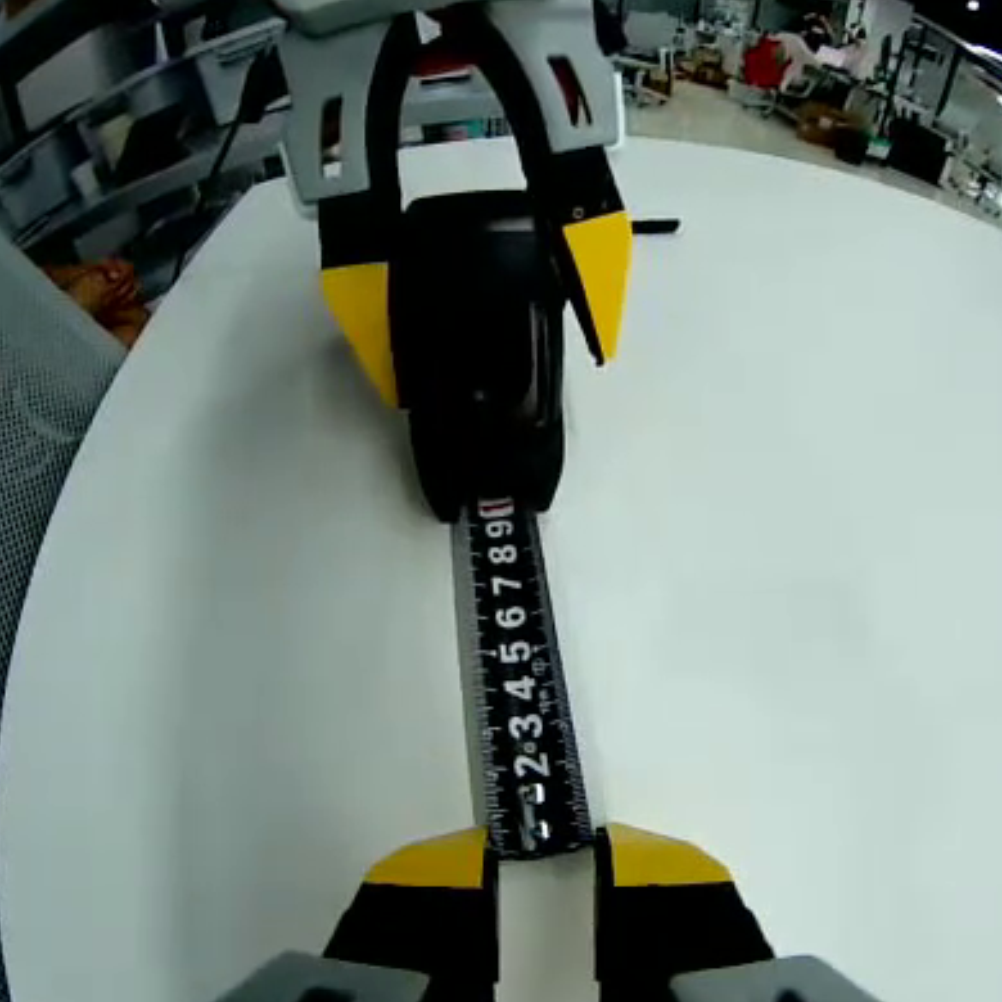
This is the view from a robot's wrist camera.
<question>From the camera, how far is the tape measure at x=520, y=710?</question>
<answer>Its depth is about 0.131 m.</answer>
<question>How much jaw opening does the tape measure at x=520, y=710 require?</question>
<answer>Approximately 0.025 m.</answer>
